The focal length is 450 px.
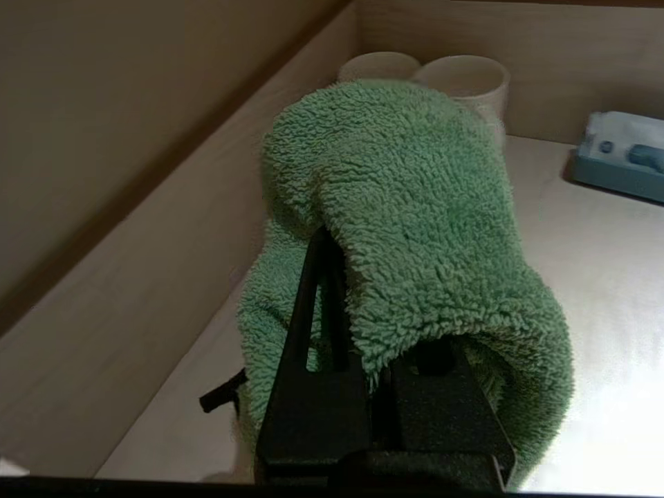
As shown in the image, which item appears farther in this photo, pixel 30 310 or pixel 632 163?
pixel 632 163

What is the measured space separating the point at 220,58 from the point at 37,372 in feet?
0.86

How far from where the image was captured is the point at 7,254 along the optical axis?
0.24 meters

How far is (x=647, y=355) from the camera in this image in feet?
1.14

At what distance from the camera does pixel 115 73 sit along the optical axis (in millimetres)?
276

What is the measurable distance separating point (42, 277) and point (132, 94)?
0.425 ft

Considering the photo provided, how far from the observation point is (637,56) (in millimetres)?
431

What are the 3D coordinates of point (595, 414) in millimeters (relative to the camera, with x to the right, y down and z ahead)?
(187, 118, 320)

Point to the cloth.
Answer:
(415, 228)

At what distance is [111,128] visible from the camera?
284mm

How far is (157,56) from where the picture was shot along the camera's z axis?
302 millimetres

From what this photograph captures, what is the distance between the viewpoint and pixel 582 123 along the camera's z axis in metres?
0.50

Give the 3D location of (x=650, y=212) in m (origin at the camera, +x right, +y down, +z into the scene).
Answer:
(0.308, -0.035, 0.441)

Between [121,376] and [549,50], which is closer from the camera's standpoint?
[121,376]

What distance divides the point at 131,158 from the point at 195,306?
0.458ft

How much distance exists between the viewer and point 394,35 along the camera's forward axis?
0.51 meters

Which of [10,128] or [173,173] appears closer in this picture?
[10,128]

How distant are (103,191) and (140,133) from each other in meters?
0.05
